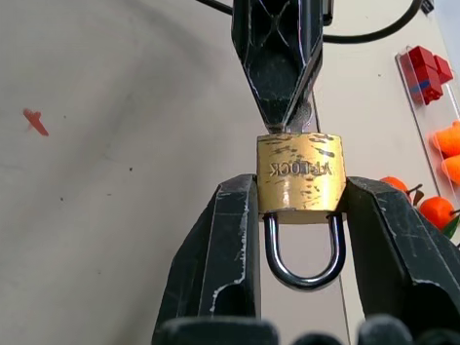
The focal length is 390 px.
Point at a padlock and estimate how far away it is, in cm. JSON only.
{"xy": [301, 173], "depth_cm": 10.1}
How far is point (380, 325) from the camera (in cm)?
5.7
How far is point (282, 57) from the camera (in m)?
0.110
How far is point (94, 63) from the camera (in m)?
0.202
